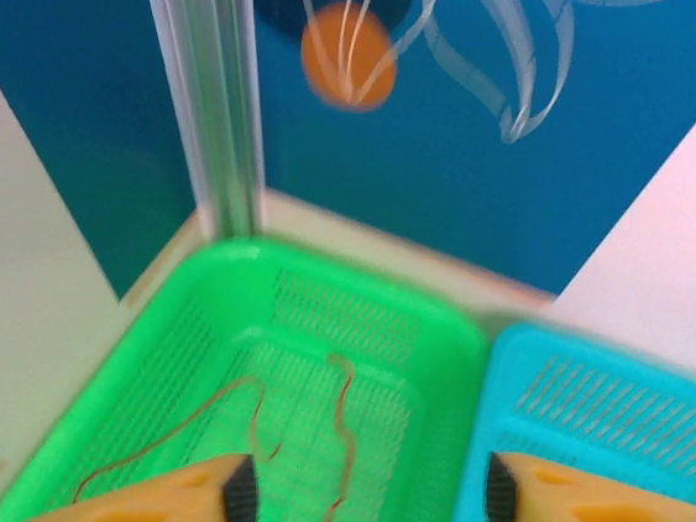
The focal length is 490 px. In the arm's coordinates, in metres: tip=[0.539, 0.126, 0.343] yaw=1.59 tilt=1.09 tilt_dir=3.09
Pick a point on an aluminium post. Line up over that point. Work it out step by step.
Aluminium post: pixel (215, 111)
Going straight down, the gripper lands: below the image
Error right in the image ≈ -0.089 m
Error up in the image ≈ 0.265 m
Image right, in the arm's axes = (cos(yaw), sin(yaw)) = (cos(1.59), sin(1.59)) = (-0.019, 1.000)
Image up, in the arm's axes = (-sin(yaw), cos(yaw)) = (-1.000, -0.019)
Move = error right × image right + error up × image up = -0.089 × (-0.019, 1.000) + 0.265 × (-1.000, -0.019) = (-0.263, -0.094) m
Target = tip + move = (0.539, 0.126) + (-0.263, -0.094) = (0.276, 0.032) m
Length of the move = √((-0.263)² + (-0.094)²) = 0.279 m
Already lined up (within 0.02 m)? 0.279 ≥ 0.02, so no
